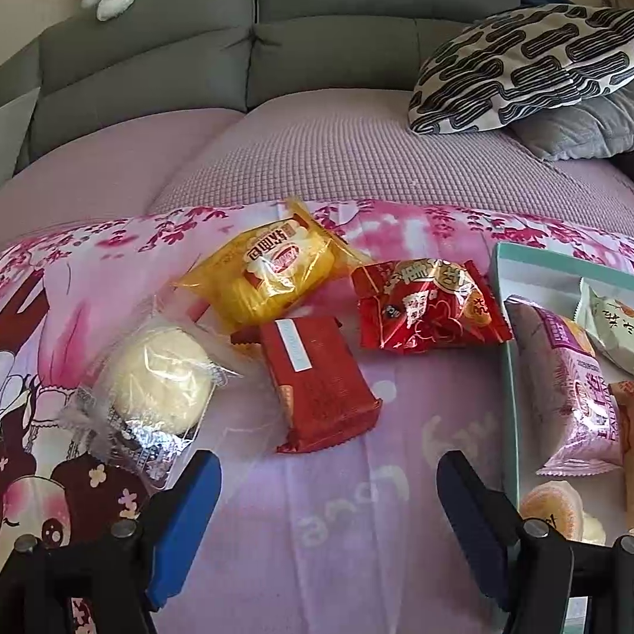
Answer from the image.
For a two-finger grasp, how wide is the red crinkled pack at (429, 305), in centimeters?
Approximately 5.0 centimeters

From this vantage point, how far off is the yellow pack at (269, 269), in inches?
Approximately 7.9 inches

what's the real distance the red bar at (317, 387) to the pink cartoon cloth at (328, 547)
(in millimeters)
Approximately 73 millimeters

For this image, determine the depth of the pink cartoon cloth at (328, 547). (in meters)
Approximately 0.145 meters

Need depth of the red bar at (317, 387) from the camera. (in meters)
Approximately 0.166 meters

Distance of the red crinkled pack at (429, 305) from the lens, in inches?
Approximately 7.4 inches

